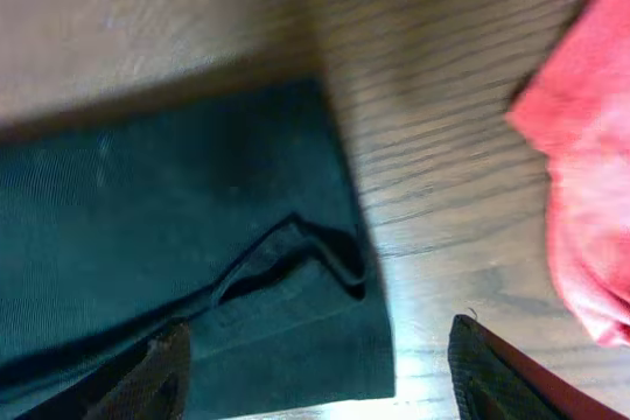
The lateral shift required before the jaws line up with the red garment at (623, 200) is 118 mm to the right.
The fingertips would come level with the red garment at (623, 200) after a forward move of 62 mm.
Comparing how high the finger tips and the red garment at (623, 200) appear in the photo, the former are lower.
